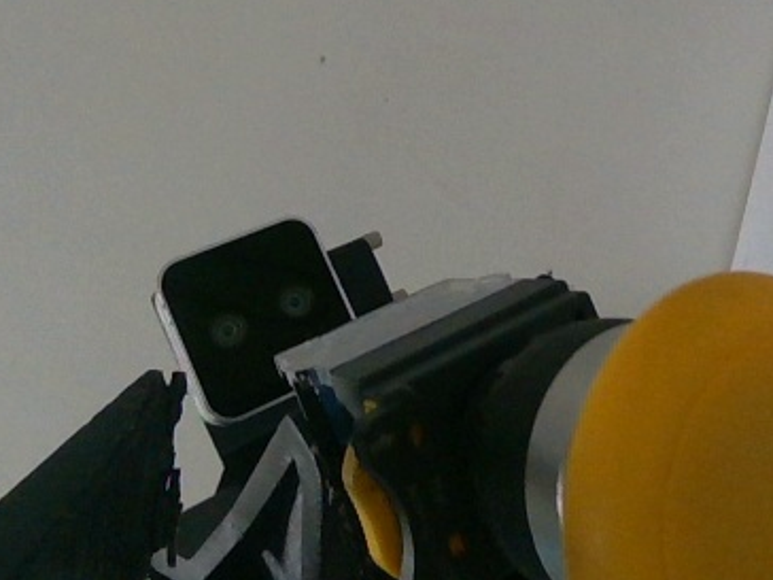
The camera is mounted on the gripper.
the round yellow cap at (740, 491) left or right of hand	right
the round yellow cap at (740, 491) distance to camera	6.9 cm
